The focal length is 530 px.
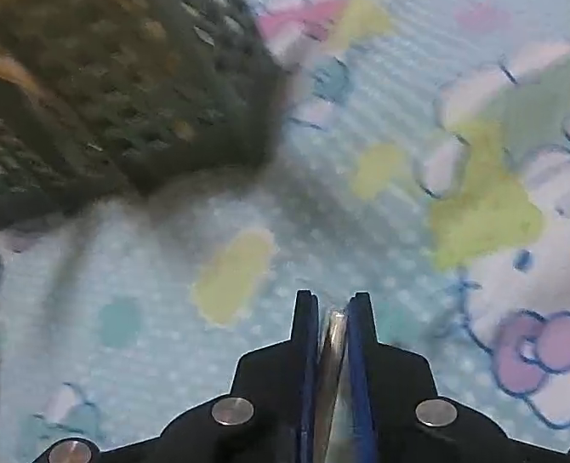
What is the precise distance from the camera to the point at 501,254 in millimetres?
141

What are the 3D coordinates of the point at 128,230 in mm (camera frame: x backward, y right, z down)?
(-214, -66, 0)

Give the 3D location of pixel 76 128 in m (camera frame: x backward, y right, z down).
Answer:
(-0.198, -0.085, -0.040)

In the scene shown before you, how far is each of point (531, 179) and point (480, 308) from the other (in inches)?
1.76

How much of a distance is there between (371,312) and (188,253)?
0.312 ft

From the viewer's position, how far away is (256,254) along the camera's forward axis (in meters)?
0.179

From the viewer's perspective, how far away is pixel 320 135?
19.2 centimetres

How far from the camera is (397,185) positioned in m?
0.167

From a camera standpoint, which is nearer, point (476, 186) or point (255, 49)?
point (476, 186)

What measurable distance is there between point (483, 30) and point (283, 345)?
0.514ft

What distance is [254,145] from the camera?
0.200 metres

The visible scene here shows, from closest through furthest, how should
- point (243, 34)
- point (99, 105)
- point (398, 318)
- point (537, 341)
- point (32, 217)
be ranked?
point (537, 341) < point (398, 318) < point (99, 105) < point (243, 34) < point (32, 217)

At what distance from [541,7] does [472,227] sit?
11.1cm

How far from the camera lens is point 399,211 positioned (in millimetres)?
162

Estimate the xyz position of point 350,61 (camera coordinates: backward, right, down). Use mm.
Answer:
(-209, 27, -71)

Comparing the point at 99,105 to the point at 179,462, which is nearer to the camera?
the point at 179,462

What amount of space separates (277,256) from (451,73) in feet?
0.302

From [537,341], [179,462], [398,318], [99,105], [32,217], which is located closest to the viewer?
[179,462]

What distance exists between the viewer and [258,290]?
0.170 m

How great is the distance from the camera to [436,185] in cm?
16.0

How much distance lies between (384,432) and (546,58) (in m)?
0.143

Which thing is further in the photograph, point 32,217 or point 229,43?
point 32,217

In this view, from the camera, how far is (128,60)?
166 millimetres
